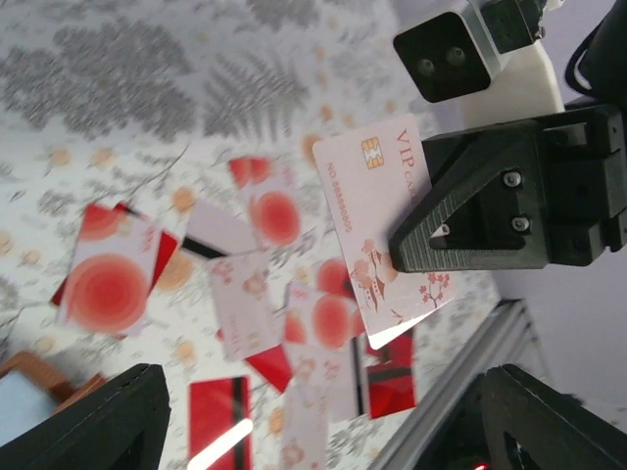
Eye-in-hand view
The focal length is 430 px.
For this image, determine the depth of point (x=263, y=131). Approx. 42 cm
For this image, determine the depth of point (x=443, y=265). Approx. 18 cm
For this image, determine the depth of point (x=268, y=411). Approx. 36 cm
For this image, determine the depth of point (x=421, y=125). Approx. 64 cm
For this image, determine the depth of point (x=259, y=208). Approx. 40 cm
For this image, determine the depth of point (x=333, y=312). Approx. 43 cm
